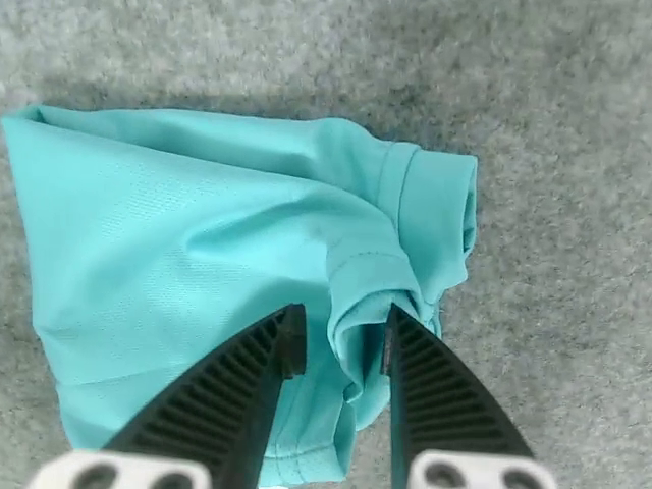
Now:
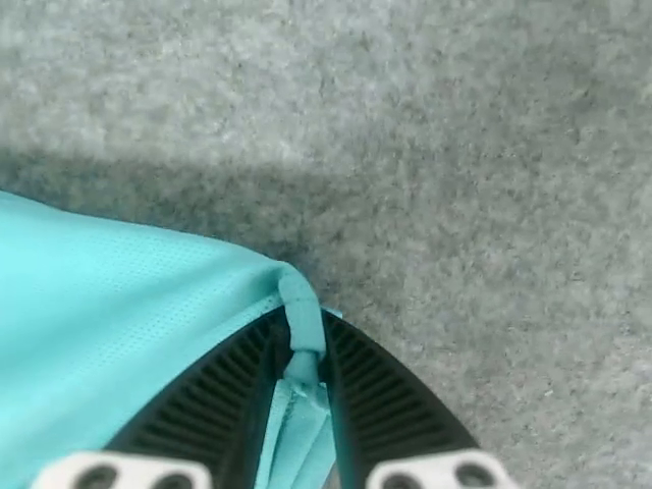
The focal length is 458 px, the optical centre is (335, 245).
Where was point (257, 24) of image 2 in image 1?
out of view
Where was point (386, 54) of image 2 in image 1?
out of view
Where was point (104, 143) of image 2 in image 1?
[228, 38]
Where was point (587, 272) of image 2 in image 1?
out of view
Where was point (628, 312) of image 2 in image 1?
out of view
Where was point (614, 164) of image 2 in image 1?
out of view
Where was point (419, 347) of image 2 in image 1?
[554, 159]
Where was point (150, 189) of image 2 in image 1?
[276, 71]
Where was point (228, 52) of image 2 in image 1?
out of view
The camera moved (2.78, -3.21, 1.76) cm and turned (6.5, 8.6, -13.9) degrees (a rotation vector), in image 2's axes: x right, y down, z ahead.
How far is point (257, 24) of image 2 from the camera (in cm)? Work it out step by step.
Same point in image 1: out of view, so can't triangulate
Depth ≈ 13.8 cm
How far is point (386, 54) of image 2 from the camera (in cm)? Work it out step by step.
Same point in image 1: out of view, so can't triangulate
Depth ≈ 14.0 cm
